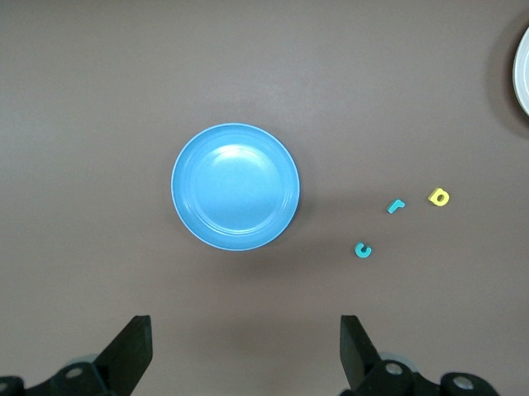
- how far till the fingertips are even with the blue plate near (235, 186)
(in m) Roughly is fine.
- ~0.35 m
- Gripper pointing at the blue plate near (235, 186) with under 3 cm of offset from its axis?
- no
